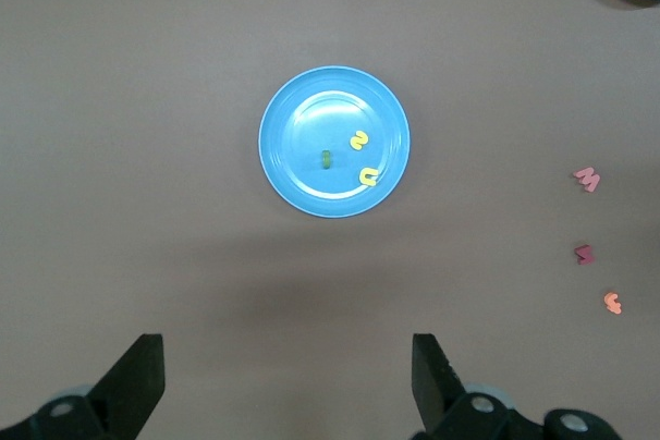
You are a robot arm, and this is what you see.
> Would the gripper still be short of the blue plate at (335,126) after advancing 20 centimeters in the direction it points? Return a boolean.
true
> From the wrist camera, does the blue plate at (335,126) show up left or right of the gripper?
right
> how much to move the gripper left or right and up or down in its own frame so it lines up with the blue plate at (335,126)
right by 3.6 centimeters; up by 10.2 centimeters
